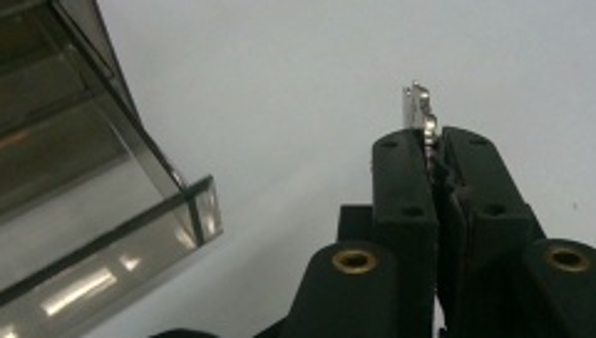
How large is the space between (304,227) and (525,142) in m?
0.099

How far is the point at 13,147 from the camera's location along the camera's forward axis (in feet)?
0.589

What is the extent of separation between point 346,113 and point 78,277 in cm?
12.8

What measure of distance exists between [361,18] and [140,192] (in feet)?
0.425

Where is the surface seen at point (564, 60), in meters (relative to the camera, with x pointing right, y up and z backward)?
(0.128, 0.052, -0.242)

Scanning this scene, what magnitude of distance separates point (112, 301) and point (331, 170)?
0.282ft

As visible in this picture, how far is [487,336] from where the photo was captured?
0.076m

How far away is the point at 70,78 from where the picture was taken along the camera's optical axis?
167 mm

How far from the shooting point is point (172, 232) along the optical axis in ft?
0.439

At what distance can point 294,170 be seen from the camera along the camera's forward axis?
20.7cm

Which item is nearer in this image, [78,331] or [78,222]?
[78,331]

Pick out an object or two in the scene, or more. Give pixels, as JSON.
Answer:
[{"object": "small silver ornament", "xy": [420, 105]}]

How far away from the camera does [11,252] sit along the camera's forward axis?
18.9 centimetres

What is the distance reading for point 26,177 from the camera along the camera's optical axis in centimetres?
19.1

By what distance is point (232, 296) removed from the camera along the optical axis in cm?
17.9

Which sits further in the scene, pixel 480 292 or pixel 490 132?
pixel 490 132

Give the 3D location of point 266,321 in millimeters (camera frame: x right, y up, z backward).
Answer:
(-9, -48, -174)
